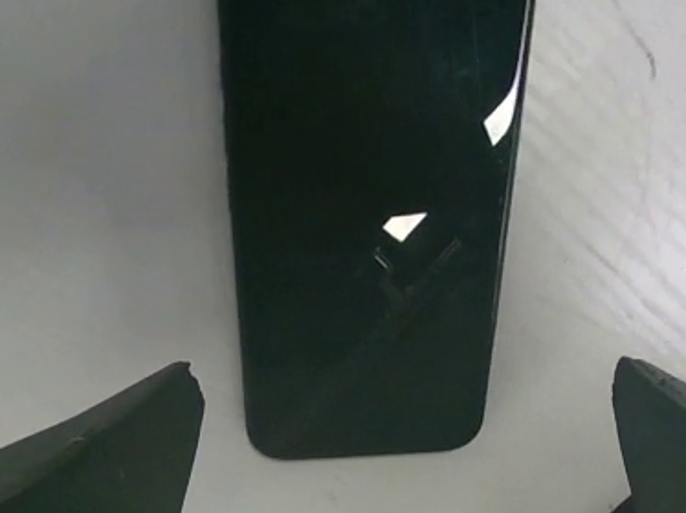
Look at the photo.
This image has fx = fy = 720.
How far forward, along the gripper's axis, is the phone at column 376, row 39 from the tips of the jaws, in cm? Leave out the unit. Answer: 6.7
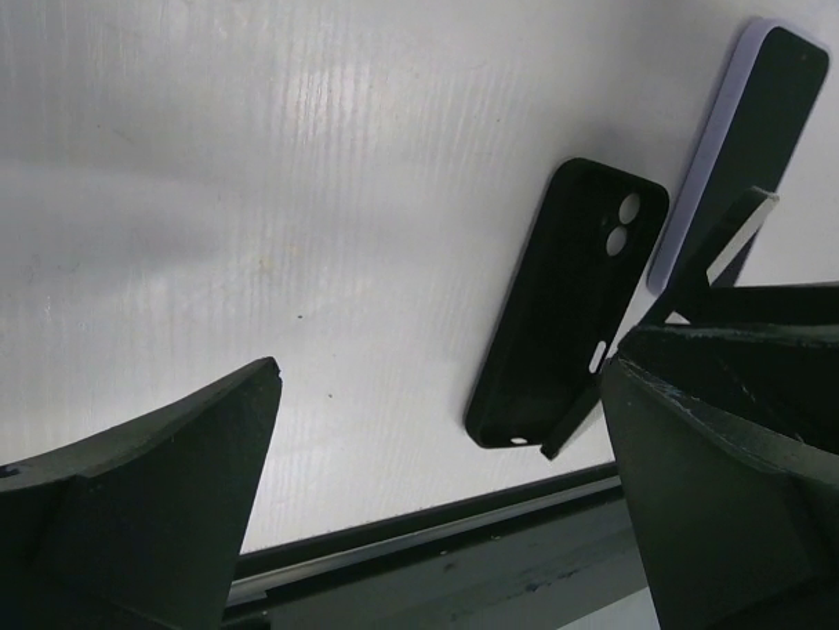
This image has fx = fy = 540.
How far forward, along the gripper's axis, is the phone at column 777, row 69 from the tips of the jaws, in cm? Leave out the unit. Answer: 18.0
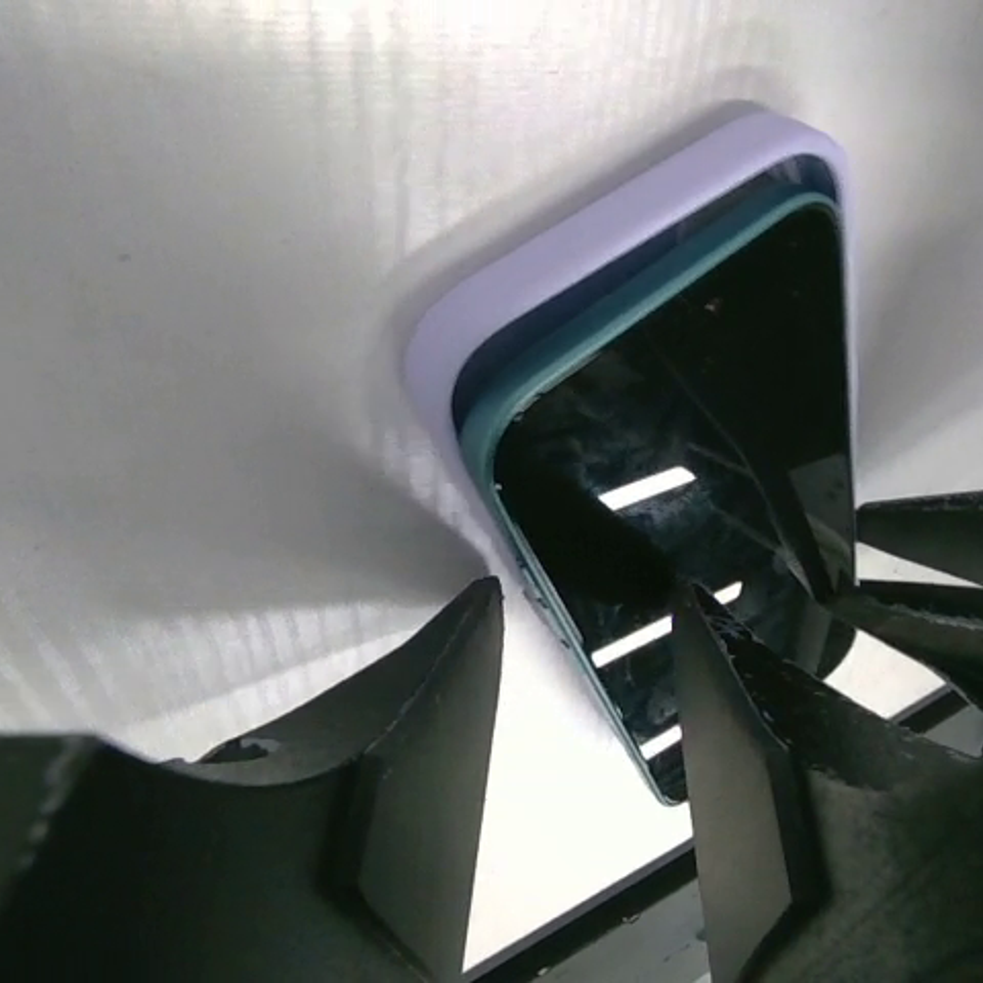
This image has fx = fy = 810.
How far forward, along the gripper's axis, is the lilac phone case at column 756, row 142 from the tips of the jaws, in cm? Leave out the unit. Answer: 3.1
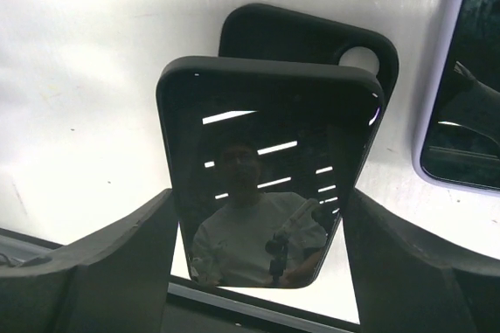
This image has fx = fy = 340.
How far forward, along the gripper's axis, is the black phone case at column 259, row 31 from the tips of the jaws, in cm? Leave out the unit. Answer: 5.1
